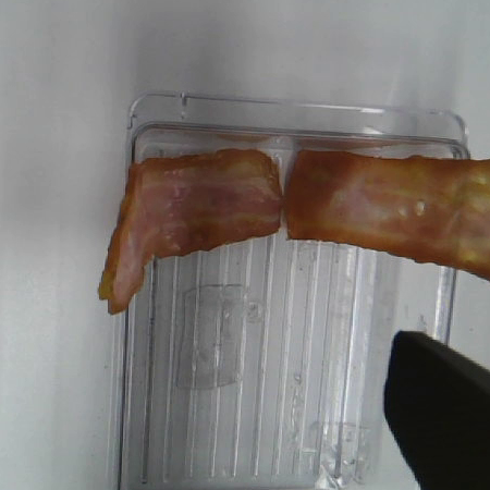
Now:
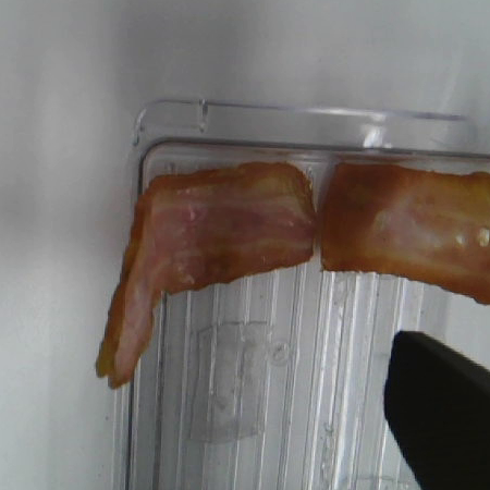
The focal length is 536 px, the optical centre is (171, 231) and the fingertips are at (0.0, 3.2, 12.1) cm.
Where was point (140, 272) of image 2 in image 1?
[133, 225]
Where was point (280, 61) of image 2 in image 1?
[250, 61]
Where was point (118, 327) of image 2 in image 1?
[115, 260]
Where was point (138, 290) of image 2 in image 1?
[132, 239]
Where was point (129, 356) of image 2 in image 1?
[124, 291]
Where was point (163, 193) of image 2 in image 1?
[153, 172]
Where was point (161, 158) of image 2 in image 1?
[152, 146]
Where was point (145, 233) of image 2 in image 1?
[136, 192]
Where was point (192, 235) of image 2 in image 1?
[177, 209]
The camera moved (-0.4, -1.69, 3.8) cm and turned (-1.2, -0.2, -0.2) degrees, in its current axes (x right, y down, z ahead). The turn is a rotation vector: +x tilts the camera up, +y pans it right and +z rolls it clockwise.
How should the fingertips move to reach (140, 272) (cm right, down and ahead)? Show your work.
Same point in image 1: (133, 225)
Lens distortion: small
With the camera's turn undone = (133, 225) rotated by (1.2, 0.2, 0.2) degrees = (135, 214)
Shift in y = 214 - 272 = -58 px
Pixels from centre = 214 - 231 = -17 px
Depth = (focal length × move down - pixels from centre × move ahead) / shift = (536 × (-1.69) - (-17) × 3.8) / (-58) = (-905.84 - (-64.6)) / (-58) = -841.24 / (-58) = 14.5 cm
Right of the camera = (x - centre x) × depth / focal length = (140 - 171) × 14.5 / 536 = -0.8 cm
Down from the camera = (y - centre y) × depth / focal length = (272 - 231) × 14.5 / 536 = 1.1 cm
From the fingertips = (right, down, depth) - fingertips = (-0.8, 1.1, 14.5) - (0.0, 3.2, 12.1) = (-0.8, -2.1, 2.4) cm
If I closed now, would that point be between the fingertips? no
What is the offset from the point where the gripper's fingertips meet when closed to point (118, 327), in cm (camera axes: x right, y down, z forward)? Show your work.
Same point in image 1: (115, 260)
Lens distortion: small
With the camera's turn undone = (115, 260) rotated by (1.2, 0.2, 0.2) degrees = (117, 249)
Shift in y = 249 - 327 = -78 px
Pixels from centre = 249 - 231 = 18 px
Depth = (focal length × move down - pixels from centre × move ahead) / shift = (536 × (-1.69) - 18 × 3.8) / (-78) = (-905.84 - 68.4) / (-78) = -974.24 / (-78) = 12.5 cm
Right of the camera = (x - centre x) × depth / focal length = (118 - 171) × 12.5 / 536 = -1.2 cm
Down from the camera = (y - centre y) × depth / focal length = (327 - 231) × 12.5 / 536 = 2.2 cm
From the fingertips = (right, down, depth) - fingertips = (-1.2, 2.2, 12.5) - (0.0, 3.2, 12.1) = (-1.2, -1.0, 0.4) cm
If I closed now, would that point be between the fingertips? maybe
